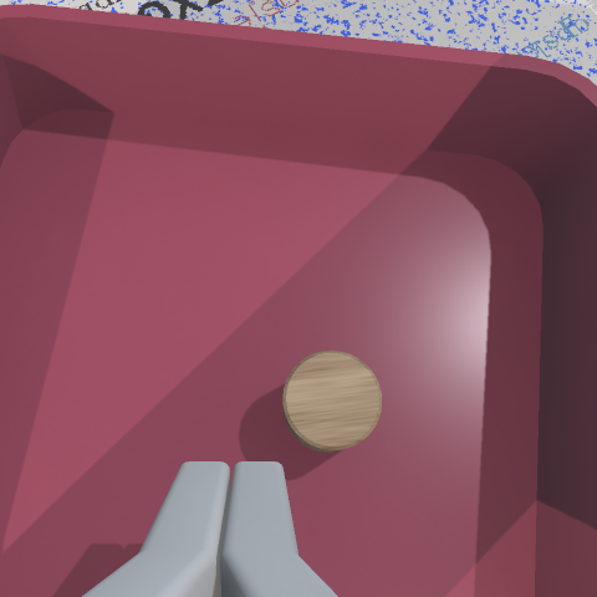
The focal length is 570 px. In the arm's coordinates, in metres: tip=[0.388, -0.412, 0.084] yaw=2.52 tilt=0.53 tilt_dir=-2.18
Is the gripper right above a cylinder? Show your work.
Cylinder: pixel (331, 401)
Where the gripper would land: (254, 492)
Error right in the picture ≈ 0.018 m
Error up in the picture ≈ 0.021 m
Picture right, in the arm's axes = (cos(yaw), sin(yaw)) = (cos(2.52), sin(2.52)) = (-0.813, 0.582)
Picture up, in the arm's axes = (-sin(yaw), cos(yaw)) = (-0.582, -0.813)
Move = error right * picture right + error up * picture up = 0.018 * (-0.813, 0.582) + 0.021 * (-0.582, -0.813) = (-0.027, -0.007) m
Target = tip + move = (0.388, -0.412) + (-0.027, -0.007) = (0.361, -0.419) m
Distance to move = sqrt((-0.027)^2 + (-0.007)^2) = 0.028 m
Lined up (within 0.02 m)? 0.028 >= 0.02, so no
